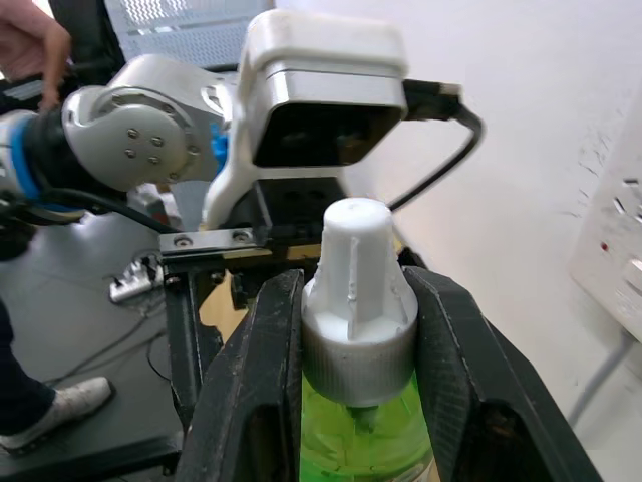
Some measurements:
Say which is nearer to the lens: the spot at pixel (242, 123) or the spot at pixel (460, 463). -> It looks like the spot at pixel (460, 463) is nearer.
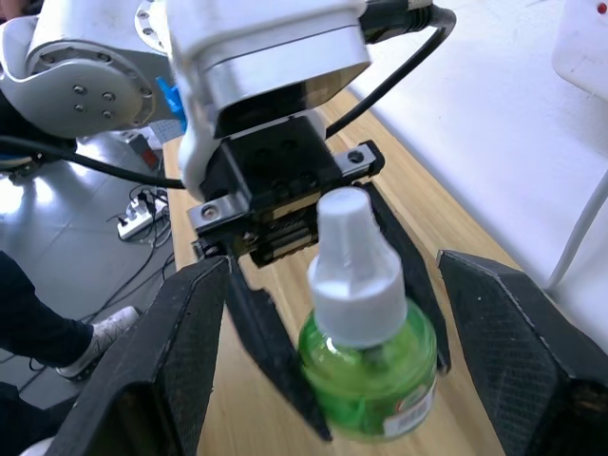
Say which is nearer to the lens: the spot at pixel (256, 50) or the spot at pixel (584, 253). -> It looks like the spot at pixel (256, 50) is nearer.
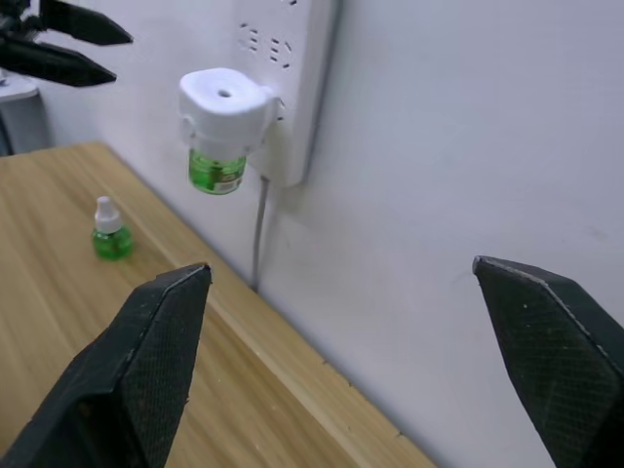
Say which is nearer to the lens: the spot at pixel (244, 19) or the spot at pixel (281, 331). -> It looks like the spot at pixel (244, 19) is nearer.
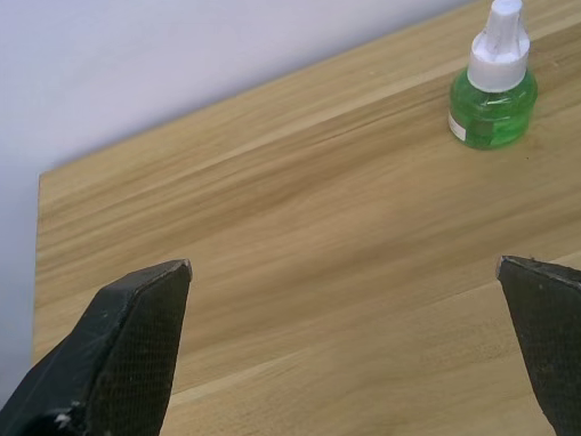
Say which is nearer to the lens: the spot at pixel (126, 199) or the spot at pixel (153, 409). -> It looks like the spot at pixel (153, 409) is nearer.
